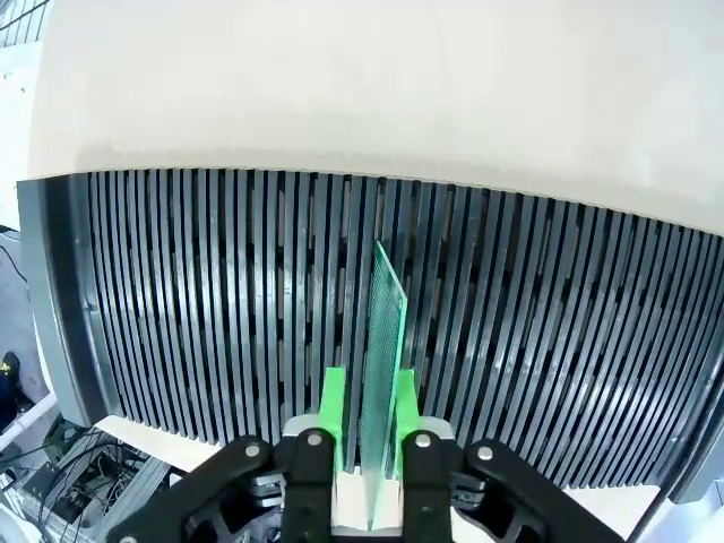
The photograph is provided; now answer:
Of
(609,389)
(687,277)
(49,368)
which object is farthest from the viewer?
(49,368)

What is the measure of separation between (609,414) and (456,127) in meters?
0.19

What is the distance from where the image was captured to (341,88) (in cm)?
18.9

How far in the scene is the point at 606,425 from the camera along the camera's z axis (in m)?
0.20

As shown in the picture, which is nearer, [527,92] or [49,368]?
[527,92]

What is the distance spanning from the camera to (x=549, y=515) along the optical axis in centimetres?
7.2

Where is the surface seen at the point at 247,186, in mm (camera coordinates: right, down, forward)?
(-57, -47, 190)

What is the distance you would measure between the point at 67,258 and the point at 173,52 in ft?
0.47

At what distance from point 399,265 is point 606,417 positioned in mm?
157

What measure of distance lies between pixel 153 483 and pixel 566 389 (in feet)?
4.63

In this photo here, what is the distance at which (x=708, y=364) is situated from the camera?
18.0 centimetres

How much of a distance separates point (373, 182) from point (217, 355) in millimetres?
133

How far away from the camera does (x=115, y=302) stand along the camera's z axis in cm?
22.4

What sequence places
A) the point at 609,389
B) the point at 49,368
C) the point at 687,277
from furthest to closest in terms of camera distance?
the point at 49,368
the point at 609,389
the point at 687,277

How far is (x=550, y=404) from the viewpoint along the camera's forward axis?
7.96 inches

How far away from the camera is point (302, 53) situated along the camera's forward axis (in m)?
0.18

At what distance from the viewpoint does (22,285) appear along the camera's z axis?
137.9cm

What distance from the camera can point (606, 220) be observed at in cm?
17.4

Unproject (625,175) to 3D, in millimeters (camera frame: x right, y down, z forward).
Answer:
(140, -57, 180)

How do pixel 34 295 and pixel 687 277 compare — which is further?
pixel 34 295

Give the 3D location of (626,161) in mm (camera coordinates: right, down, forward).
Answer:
(141, -64, 177)

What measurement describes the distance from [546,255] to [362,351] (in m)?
0.10

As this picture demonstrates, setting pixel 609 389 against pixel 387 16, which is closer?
pixel 387 16
